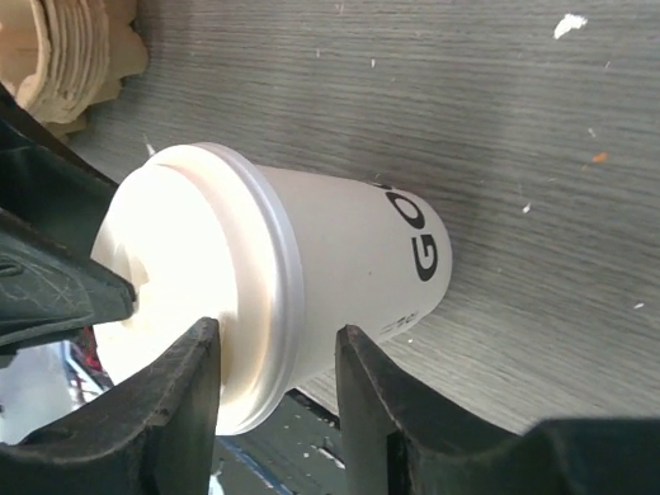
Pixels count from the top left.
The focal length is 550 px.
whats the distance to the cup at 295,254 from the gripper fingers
approx 0.9in

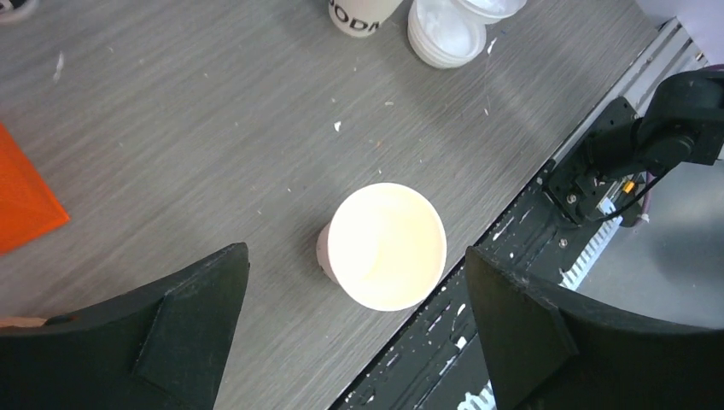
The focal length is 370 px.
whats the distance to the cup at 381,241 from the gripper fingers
approx 8.0in

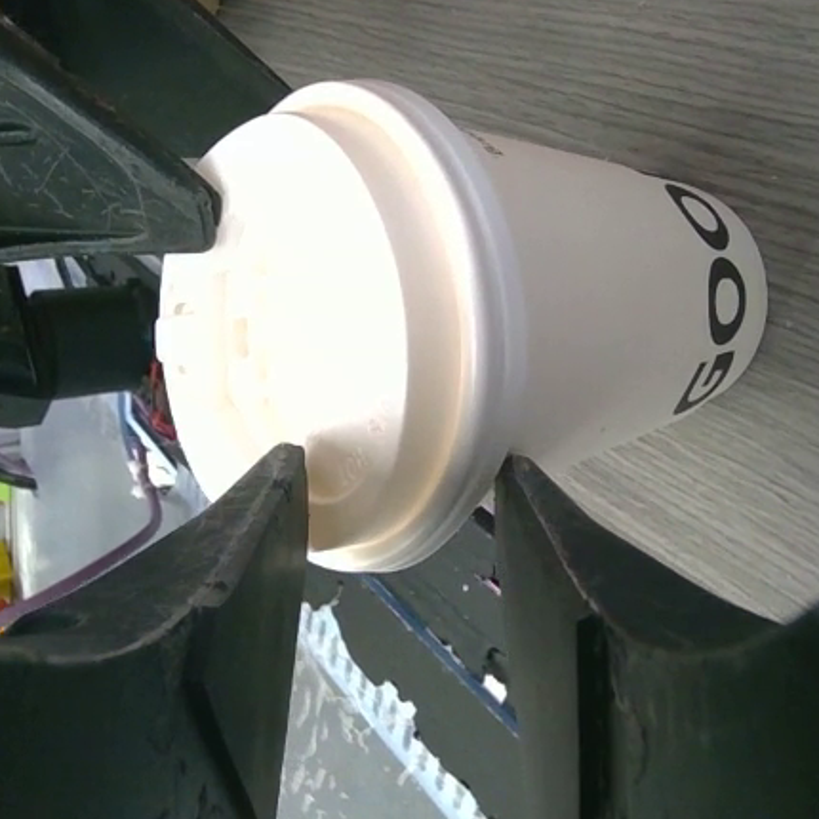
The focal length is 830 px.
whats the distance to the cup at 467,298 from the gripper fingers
approx 1.6in

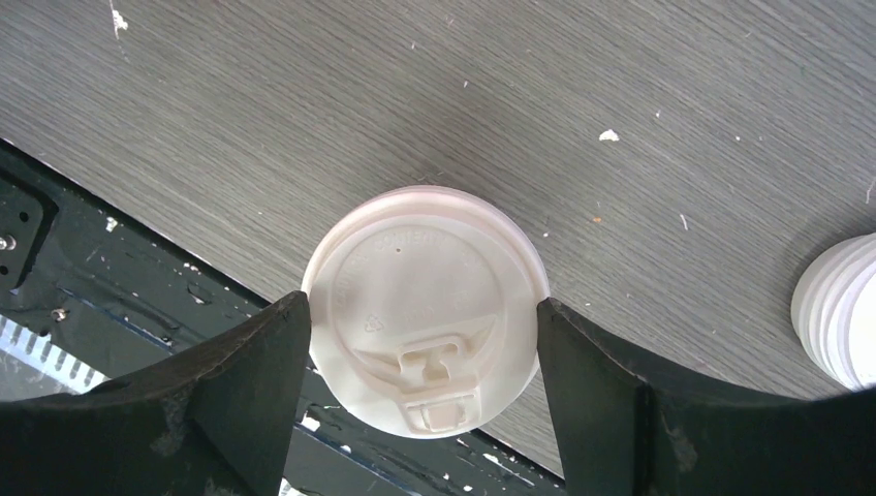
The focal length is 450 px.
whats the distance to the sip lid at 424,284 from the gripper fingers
approx 0.4in

